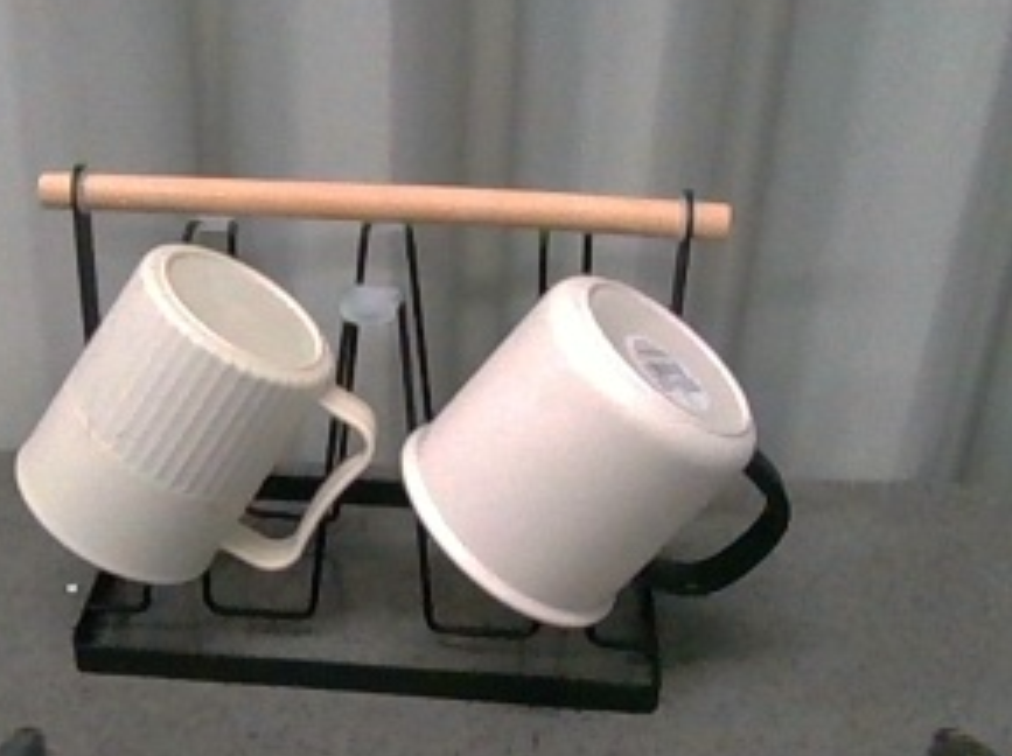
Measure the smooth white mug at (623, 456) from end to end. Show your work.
Physical span ≈ 11.1 cm
Endpoints: (493, 594), (717, 358)
Span in the image = √((717 − 493)² + (594 − 358)²) = 325 px
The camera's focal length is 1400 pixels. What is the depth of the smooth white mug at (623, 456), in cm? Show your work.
Depth = focal length × physical span ÷ span in the image = 1400 × 11.1 ÷ 325 = 47.8 cm
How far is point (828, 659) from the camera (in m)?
0.56
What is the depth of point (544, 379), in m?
0.44
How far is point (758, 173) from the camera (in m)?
0.65
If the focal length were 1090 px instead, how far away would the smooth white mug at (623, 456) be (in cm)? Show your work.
Depth = focal length × physical span ÷ span in the image = 1090 × 11.1 ÷ 325 = 37.2 cm
